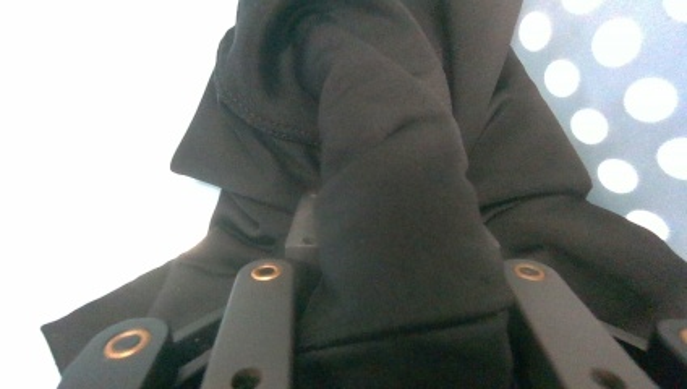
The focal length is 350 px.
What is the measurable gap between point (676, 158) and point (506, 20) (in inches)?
3.56

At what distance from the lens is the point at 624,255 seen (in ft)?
0.346

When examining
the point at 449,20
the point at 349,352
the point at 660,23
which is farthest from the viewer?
the point at 660,23

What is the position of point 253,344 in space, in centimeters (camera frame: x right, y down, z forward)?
(-1.4, 2.4, 5.6)

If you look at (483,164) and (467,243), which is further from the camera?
(483,164)

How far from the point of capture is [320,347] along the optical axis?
0.206 ft

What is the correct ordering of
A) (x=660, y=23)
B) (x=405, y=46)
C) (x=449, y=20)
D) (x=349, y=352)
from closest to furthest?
(x=349, y=352)
(x=405, y=46)
(x=449, y=20)
(x=660, y=23)

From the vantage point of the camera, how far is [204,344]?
0.068 metres

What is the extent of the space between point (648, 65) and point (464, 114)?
8.8 cm

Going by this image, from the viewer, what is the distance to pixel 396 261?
68mm

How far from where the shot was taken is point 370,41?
0.096 metres

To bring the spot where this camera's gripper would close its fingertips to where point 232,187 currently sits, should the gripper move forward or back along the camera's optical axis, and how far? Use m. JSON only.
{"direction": "forward", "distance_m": 0.025}

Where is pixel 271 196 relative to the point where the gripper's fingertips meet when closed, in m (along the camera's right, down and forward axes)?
(-0.037, -0.005, 0.021)

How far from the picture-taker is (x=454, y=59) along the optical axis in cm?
12.5

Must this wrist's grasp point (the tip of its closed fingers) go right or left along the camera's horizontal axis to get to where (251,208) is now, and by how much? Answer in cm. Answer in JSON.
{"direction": "left", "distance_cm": 4.6}

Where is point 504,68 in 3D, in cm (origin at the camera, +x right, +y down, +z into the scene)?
(6.5, -5.0, 13.9)

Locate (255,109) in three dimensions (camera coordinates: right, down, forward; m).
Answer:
(-0.029, -0.028, 0.118)

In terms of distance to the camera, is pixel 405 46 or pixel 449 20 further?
pixel 449 20

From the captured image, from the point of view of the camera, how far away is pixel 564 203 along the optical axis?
0.407 feet

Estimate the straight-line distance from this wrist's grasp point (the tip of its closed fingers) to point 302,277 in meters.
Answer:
0.041

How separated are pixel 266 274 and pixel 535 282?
0.183 ft

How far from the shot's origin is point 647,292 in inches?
3.95

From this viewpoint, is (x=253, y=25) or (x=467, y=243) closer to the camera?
(x=467, y=243)

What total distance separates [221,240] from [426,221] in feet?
0.305

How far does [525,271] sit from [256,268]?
58 millimetres

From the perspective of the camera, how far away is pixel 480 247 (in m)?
0.070

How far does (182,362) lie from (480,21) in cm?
13.5
